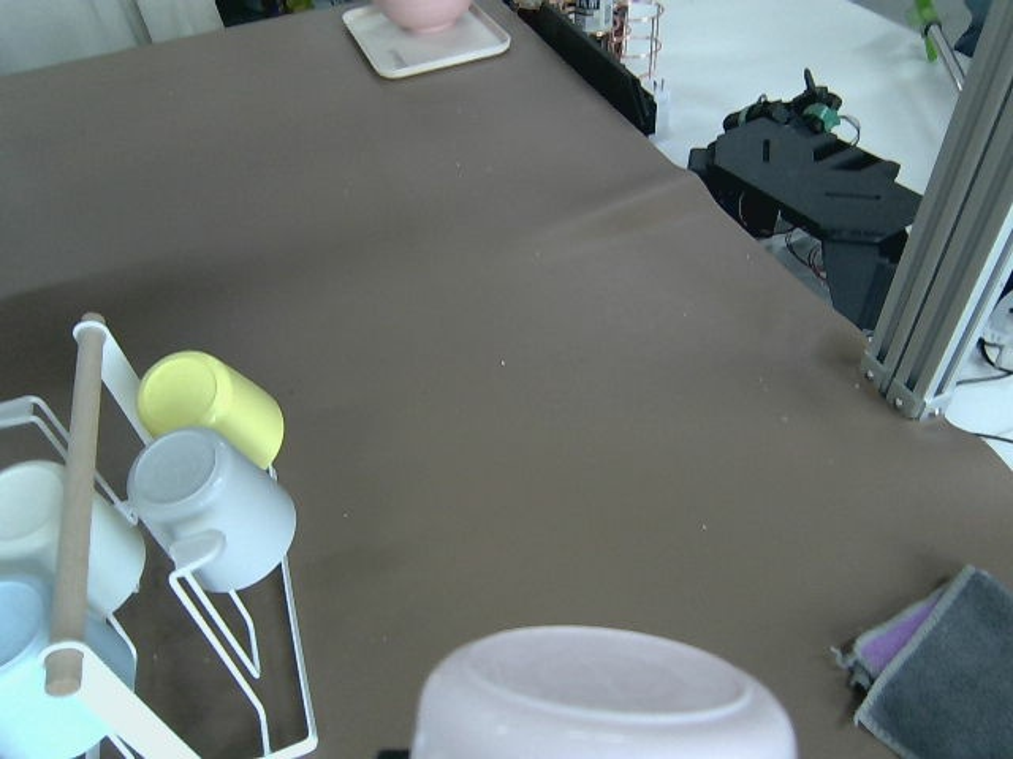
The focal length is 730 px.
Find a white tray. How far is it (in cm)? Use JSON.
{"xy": [399, 54], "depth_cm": 116.4}
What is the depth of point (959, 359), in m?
0.52
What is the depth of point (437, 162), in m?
0.93
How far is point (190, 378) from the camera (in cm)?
43.9
